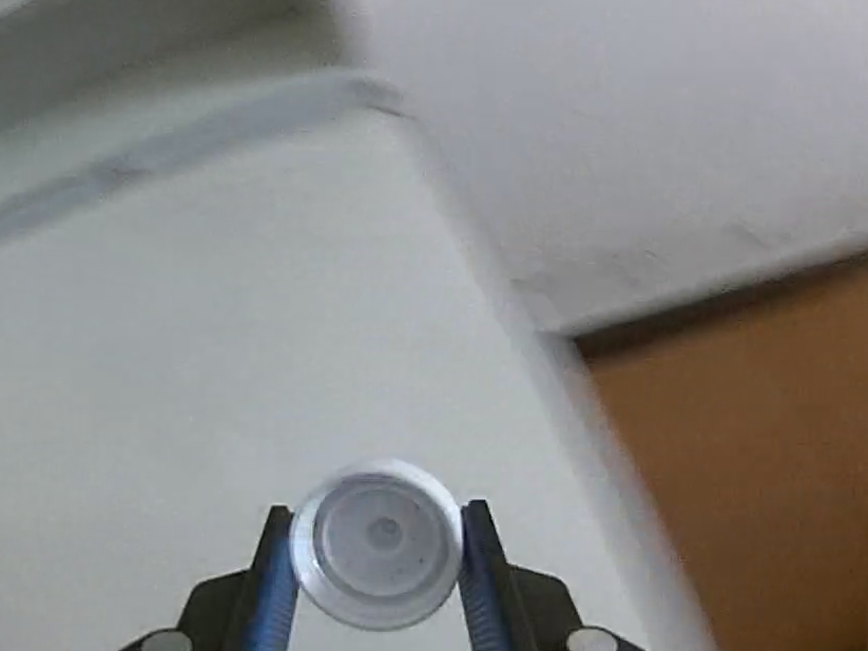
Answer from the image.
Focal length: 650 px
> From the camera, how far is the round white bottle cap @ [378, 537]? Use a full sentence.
Measured from the camera, the round white bottle cap @ [378, 537] is 11.1 centimetres away.
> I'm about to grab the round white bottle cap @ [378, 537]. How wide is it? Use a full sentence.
The round white bottle cap @ [378, 537] is approximately 3.0 centimetres in width.
